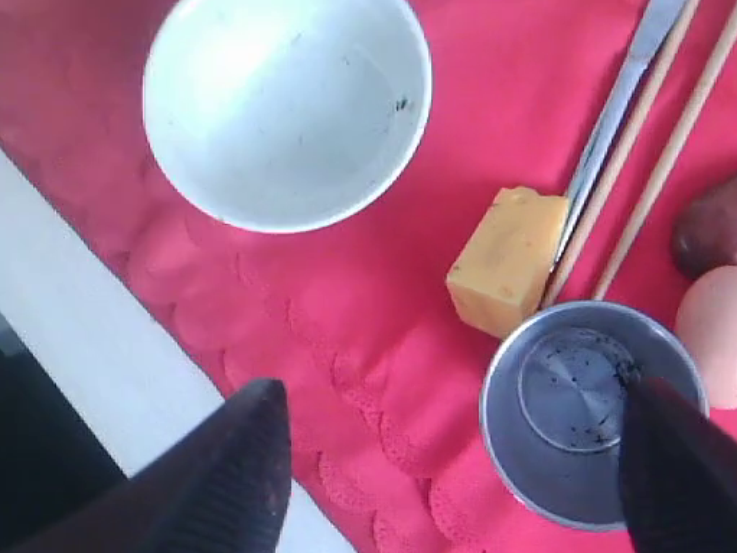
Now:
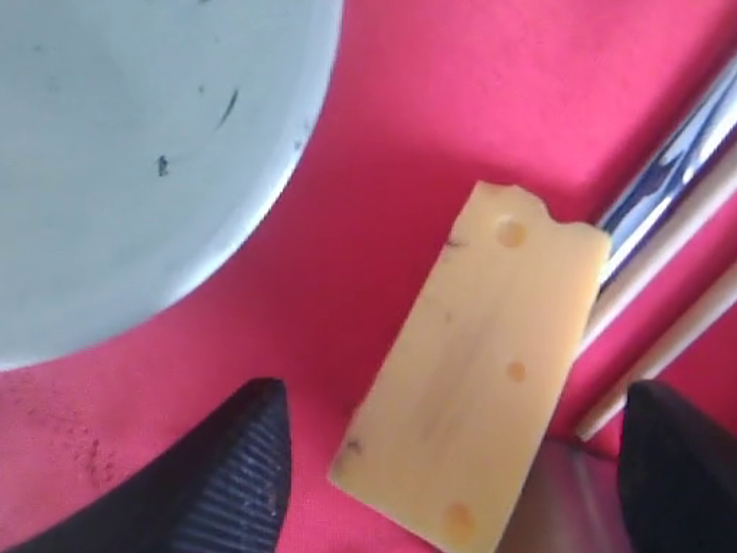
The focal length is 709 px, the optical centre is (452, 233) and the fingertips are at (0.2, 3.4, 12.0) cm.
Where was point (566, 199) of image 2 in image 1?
[546, 190]
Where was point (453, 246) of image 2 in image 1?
[494, 206]
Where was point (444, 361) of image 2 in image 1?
[495, 240]
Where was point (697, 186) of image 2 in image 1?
[604, 169]
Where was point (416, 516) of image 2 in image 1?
[485, 289]
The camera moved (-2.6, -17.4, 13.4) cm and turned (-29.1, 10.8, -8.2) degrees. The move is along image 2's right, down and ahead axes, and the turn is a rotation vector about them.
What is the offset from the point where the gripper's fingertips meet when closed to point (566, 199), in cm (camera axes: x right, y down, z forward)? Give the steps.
In image 1: (546, 190)
Lens distortion: small
Without the rotation = (546, 190) rotated by (29.1, -10.8, 8.2) degrees = (449, -210)
Parallax in y = -210 − 199 = -409 px
Pixels from centre = -210 − 233 = -443 px
Depth = (focal length × move down − pixels from centre × move ahead) / parallax = (709 × (-17.4) − (-443) × 13.4) / (-409) = (-12336.6 − (-5936.2)) / (-409) = -6400.4 / (-409) = 15.6 cm
Right of the camera = (x − centre x) × depth / focal length = (566 − 452) × 15.6 / 709 = 2.5 cm
Down from the camera = (y − centre y) × depth / focal length = (199 − 233) × 15.6 / 709 = -0.7 cm
Offset = (right, down, depth) − fingertips = (2.5, -0.7, 15.6) − (0.2, 3.4, 12.0) = (2.3, -4.1, 3.6) cm
Is that point where the fingertips would close? no
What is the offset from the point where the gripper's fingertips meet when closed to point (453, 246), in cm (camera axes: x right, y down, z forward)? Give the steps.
In image 1: (494, 206)
Lens distortion: small
Without the rotation = (494, 206) rotated by (29.1, -10.8, 8.2) degrees = (386, -202)
Parallax in y = -202 − 246 = -448 px
Pixels from centre = -202 − 233 = -435 px
Depth = (focal length × move down − pixels from centre × move ahead) / parallax = (709 × (-17.4) − (-435) × 13.4) / (-448) = (-12336.6 − (-5829)) / (-448) = -6507.6 / (-448) = 14.5 cm
Right of the camera = (x − centre x) × depth / focal length = (453 − 452) × 14.5 / 709 = 0.0 cm
Down from the camera = (y − centre y) × depth / focal length = (246 − 233) × 14.5 / 709 = 0.3 cm
Offset = (right, down, depth) − fingertips = (0.0, 0.3, 14.5) − (0.2, 3.4, 12.0) = (-0.2, -3.1, 2.5) cm
Is that point where the fingertips would close? no
